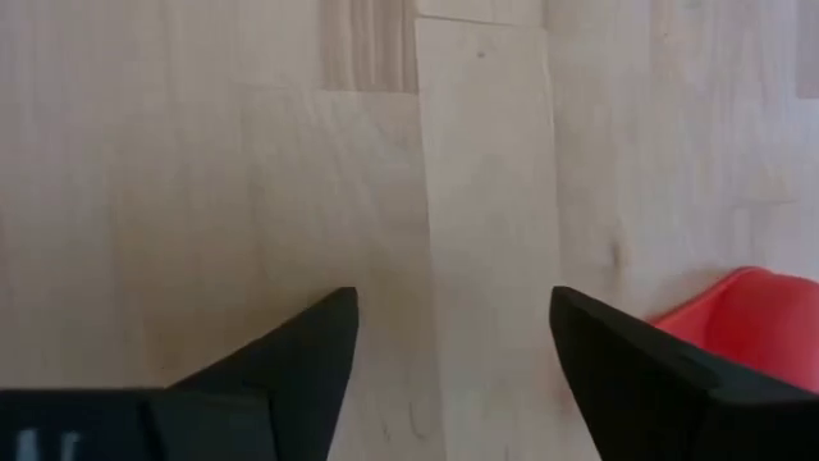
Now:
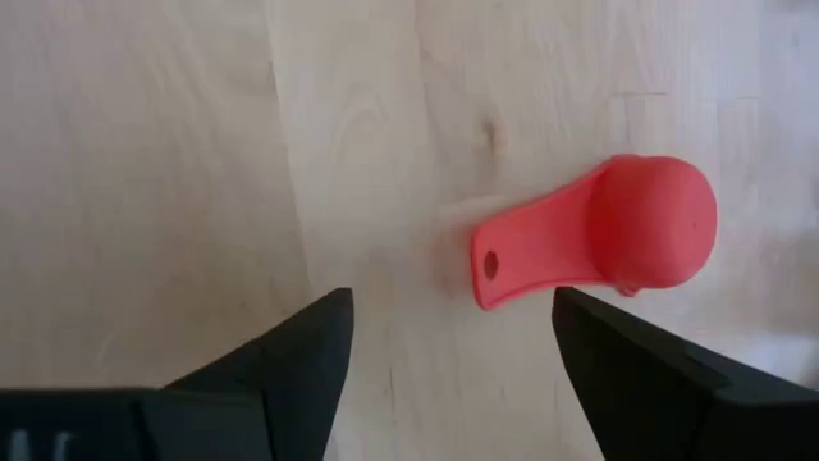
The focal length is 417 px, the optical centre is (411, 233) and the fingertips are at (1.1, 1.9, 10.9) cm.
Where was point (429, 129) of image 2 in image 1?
[560, 252]
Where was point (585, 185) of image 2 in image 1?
[710, 305]
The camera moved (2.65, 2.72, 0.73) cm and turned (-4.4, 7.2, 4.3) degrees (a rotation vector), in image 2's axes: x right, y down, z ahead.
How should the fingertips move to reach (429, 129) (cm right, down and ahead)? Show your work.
Match in image 1: (560, 252)
Lens distortion: small
With the camera's turn undone = (560, 252) rotated by (4.4, -7.2, -4.3) degrees = (503, 211)
Disparity in y = 211 - 129 = 82 px
Pixels from centre = 211 - 233 = -22 px
Depth = (focal length * move down - pixels from centre * move ahead) / disparity = (417 * 2.72 - (-22) * 0.73) / 82 = (1134.24 - (-16.06)) / 82 = 1150.3 / 82 = 14.0 cm
Right of the camera = (x - centre x) * depth / focal length = (429 - 411) * 14.0 / 417 = 0.6 cm
Down from the camera = (y - centre y) * depth / focal length = (129 - 233) * 14.0 / 417 = -3.5 cm
Offset = (right, down, depth) - fingertips = (0.6, -3.5, 14.0) - (1.1, 1.9, 10.9) = (-0.5, -5.4, 3.1) cm
Between the fingers? no
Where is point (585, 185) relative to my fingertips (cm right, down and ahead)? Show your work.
Match in image 1: (710, 305)
Lens distortion: small
With the camera's turn undone = (710, 305) rotated by (4.4, -7.2, -4.3) degrees = (638, 249)
Disparity in y = 249 - 185 = 64 px
Pixels from centre = 249 - 233 = 16 px
Depth = (focal length * move down - pixels from centre * move ahead) / disparity = (417 * 2.72 - 16 * 0.73) / 64 = (1134.24 - 11.68) / 64 = 1122.56 / 64 = 17.5 cm
Right of the camera = (x - centre x) * depth / focal length = (585 - 411) * 17.5 / 417 = 7.3 cm
Down from the camera = (y - centre y) * depth / focal length = (185 - 233) * 17.5 / 417 = -2.0 cm
Offset = (right, down, depth) - fingertips = (7.3, -2.0, 17.5) - (1.1, 1.9, 10.9) = (6.2, -3.9, 6.6) cm
Between the fingers? no
